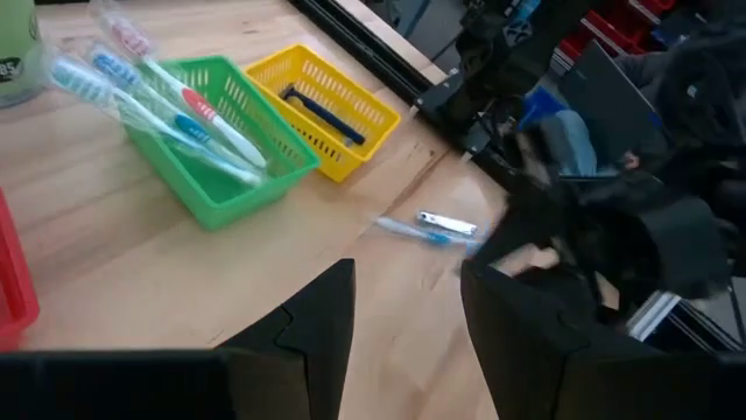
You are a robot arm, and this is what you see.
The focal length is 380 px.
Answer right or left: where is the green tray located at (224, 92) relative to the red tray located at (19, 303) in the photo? right
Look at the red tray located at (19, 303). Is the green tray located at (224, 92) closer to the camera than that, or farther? farther
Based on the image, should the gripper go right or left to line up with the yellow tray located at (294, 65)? left
